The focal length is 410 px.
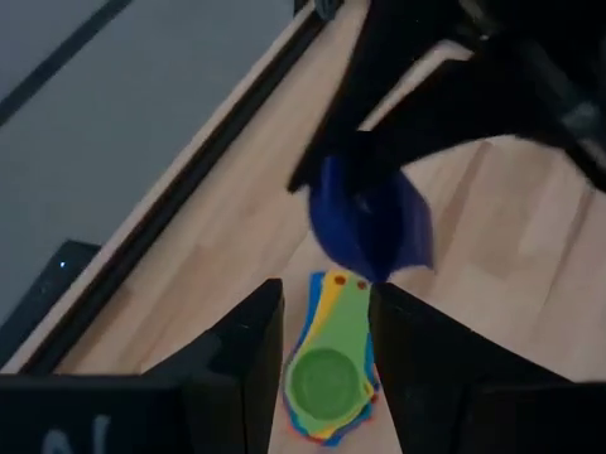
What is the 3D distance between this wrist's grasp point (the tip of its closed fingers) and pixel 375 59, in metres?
0.068

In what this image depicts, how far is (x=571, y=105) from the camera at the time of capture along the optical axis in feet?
0.352

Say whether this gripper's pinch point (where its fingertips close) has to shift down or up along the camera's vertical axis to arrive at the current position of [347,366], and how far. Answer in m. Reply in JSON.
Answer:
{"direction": "down", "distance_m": 0.096}

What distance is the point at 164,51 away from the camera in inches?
61.11

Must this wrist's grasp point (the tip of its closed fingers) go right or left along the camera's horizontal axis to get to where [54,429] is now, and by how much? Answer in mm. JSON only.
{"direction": "left", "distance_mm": 29}

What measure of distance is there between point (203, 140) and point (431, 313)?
0.418 m

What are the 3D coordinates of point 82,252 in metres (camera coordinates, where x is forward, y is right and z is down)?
(0.764, -0.418, 0.049)

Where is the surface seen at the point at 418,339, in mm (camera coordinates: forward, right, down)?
(76, 21, 21)

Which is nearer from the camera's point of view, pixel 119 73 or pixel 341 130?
pixel 341 130

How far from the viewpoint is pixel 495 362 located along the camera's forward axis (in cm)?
6.4

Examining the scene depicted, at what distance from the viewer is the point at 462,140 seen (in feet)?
0.403

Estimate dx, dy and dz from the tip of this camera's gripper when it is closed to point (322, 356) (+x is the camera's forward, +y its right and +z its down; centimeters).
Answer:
(23.2, 0.8, 8.8)

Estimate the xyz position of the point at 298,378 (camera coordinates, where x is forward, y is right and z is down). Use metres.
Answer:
(0.337, -0.004, 0.126)

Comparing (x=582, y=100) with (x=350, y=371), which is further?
(x=350, y=371)

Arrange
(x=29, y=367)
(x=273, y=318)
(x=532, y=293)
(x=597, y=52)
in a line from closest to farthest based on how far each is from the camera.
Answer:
1. (x=273, y=318)
2. (x=597, y=52)
3. (x=29, y=367)
4. (x=532, y=293)

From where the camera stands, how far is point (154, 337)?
39.8 cm

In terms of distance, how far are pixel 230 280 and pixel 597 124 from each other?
35.7cm

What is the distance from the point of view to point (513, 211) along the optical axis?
0.478m

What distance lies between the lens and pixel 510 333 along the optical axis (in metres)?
0.430

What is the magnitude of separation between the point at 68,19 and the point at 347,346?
178.9cm

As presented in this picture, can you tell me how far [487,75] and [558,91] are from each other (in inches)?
0.72

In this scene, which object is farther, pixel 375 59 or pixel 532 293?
pixel 532 293

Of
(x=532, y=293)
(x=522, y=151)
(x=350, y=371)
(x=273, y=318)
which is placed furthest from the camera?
(x=522, y=151)

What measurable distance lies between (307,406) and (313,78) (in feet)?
1.258

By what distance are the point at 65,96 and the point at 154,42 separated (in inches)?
15.41

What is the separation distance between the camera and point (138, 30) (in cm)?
157.4

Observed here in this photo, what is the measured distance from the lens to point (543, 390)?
0.046 m
